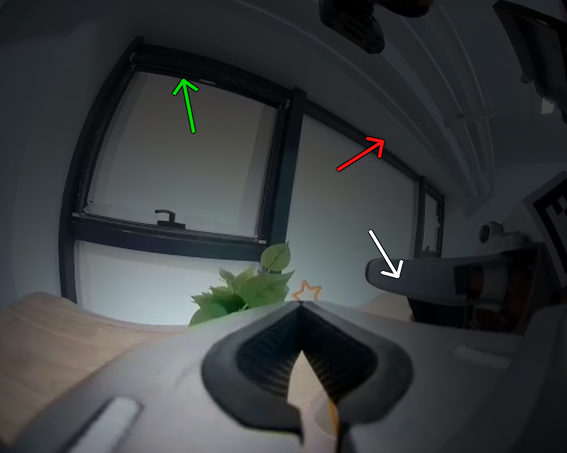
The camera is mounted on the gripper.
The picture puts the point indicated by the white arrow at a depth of 12 centimetres.
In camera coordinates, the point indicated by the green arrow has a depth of 58 centimetres.
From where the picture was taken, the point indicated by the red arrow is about 109 centimetres away.
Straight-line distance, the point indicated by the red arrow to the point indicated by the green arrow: 132 centimetres.
